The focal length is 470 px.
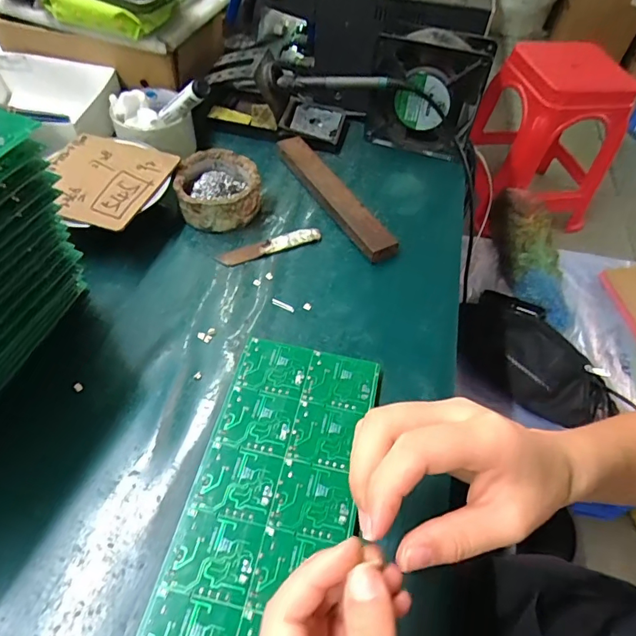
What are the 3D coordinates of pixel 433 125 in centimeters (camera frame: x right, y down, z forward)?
(13.1, -21.8, 53.5)

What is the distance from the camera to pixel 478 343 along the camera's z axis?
0.758m

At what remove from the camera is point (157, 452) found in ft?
1.061

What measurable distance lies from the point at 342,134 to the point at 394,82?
9.7 centimetres

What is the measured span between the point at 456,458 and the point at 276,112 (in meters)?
0.472

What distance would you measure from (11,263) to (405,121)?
0.432 meters

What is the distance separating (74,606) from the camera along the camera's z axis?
0.873 ft

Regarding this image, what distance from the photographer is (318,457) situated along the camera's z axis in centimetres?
31.9

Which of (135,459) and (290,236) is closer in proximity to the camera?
(135,459)

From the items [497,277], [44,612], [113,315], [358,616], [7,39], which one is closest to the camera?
[358,616]

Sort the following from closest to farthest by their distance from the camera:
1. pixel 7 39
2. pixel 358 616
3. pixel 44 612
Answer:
pixel 358 616 < pixel 44 612 < pixel 7 39

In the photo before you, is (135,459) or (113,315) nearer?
(135,459)

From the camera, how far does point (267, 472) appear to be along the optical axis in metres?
0.310

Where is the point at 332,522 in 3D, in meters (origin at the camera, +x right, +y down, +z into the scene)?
(0.009, 0.129, 0.292)

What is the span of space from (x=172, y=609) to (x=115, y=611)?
3.5cm

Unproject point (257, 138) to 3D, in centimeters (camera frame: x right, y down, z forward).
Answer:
(-7.2, -21.5, 56.6)

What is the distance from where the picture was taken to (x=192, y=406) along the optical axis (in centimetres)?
34.7

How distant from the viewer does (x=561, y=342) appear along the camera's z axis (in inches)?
28.24

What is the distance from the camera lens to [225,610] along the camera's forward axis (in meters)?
0.261

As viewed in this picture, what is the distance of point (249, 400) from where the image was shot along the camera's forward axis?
1.122 ft

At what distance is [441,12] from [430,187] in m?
0.178

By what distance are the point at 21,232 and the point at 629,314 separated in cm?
101.3

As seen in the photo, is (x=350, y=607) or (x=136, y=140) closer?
(x=350, y=607)
